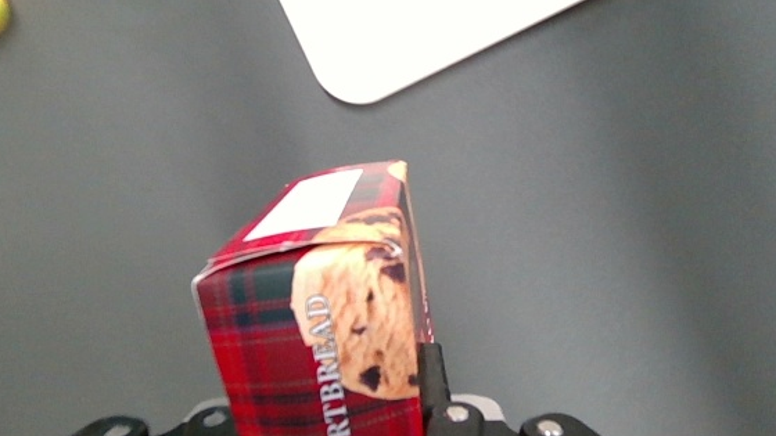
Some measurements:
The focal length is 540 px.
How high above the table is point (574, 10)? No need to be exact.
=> Roughly 0 cm
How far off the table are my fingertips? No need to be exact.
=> Roughly 24 cm
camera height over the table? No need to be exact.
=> Roughly 39 cm
